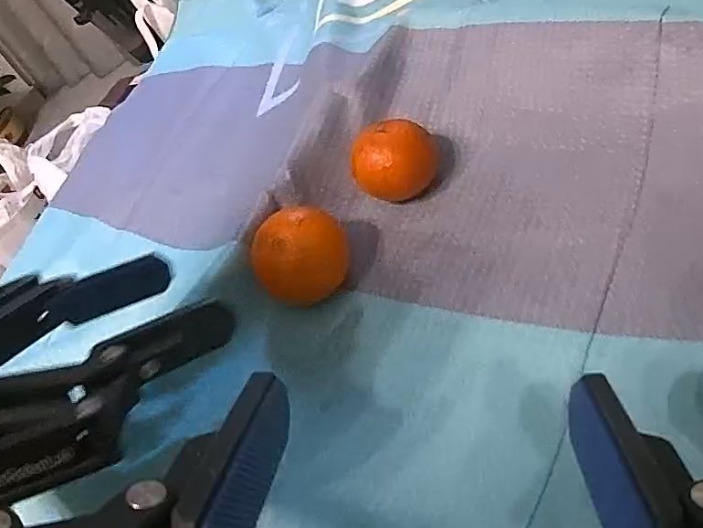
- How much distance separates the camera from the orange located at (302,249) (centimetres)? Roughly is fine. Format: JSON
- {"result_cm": 24}
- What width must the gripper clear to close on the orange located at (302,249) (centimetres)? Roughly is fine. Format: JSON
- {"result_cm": 4}
